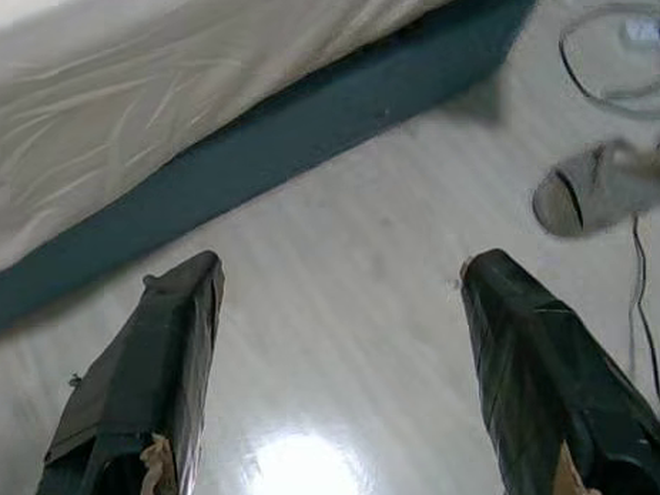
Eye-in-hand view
lens-to-spot at column 238, row 471 distance ... 70.1 centimetres
the spot at column 404, row 22 camera distance ... 64.9 centimetres
the spot at column 111, row 381 depth (from camera) ... 7.1 centimetres
